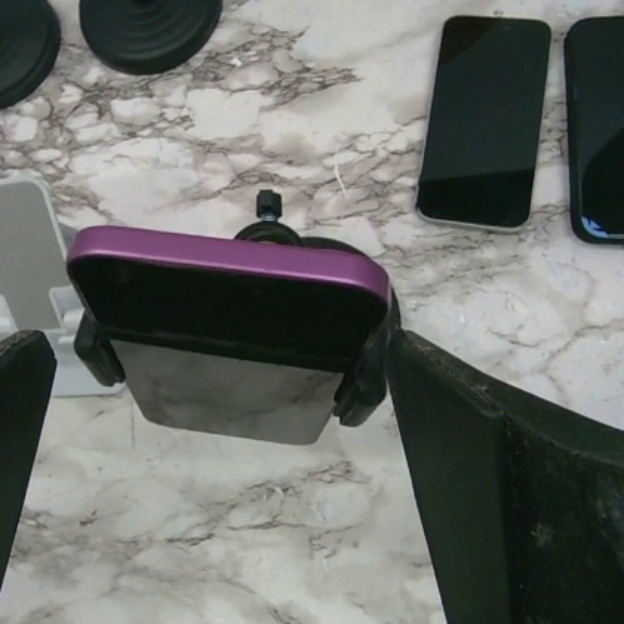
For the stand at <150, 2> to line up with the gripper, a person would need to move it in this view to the right.
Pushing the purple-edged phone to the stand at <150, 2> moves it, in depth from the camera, farther
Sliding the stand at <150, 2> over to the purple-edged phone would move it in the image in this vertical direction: down.
